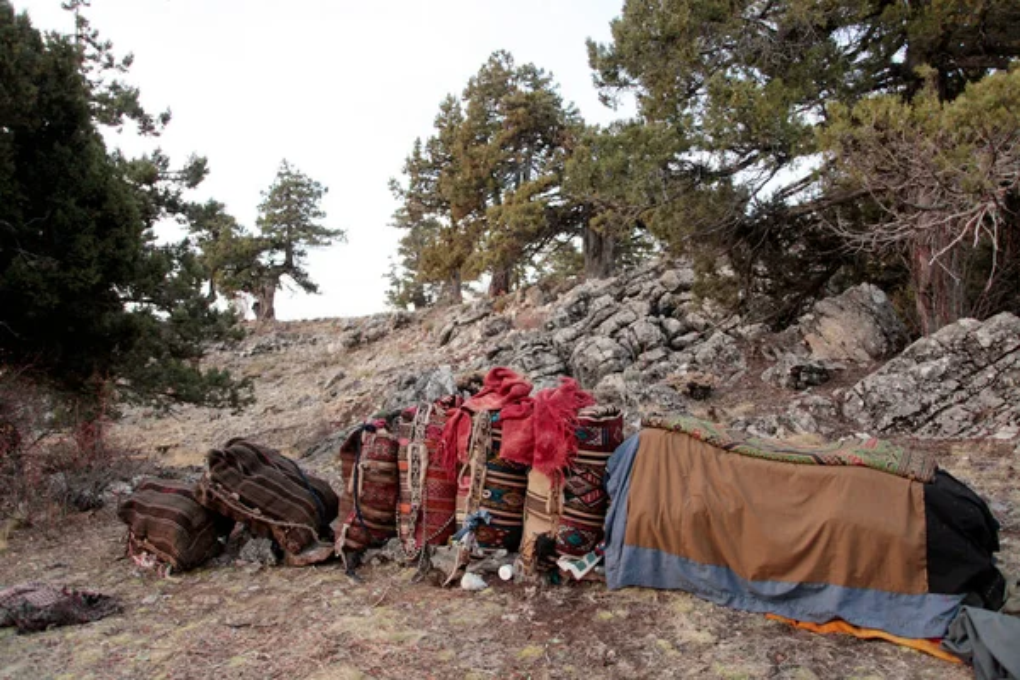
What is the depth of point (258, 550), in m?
4.746
